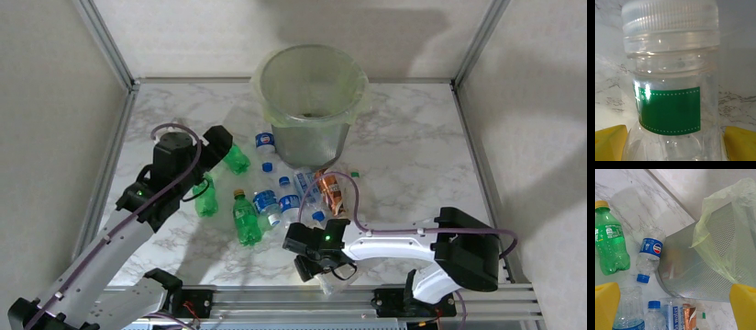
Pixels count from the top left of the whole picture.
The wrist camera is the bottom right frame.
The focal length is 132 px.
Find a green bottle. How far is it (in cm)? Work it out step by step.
Position in the image: (610, 242)
Edge pixels: (599, 200), (617, 271)
Apparent size = √((617 - 599)² + (271 - 200)²) = 73 px
Real size ≈ 15.8 cm
Depth = focal length · real size / apparent size = 132 · 15.8 / 73 = 28.6 cm
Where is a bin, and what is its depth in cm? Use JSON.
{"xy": [710, 266], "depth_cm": 24.7}
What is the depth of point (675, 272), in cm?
32.8
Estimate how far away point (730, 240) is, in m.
0.205
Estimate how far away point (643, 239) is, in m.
0.361
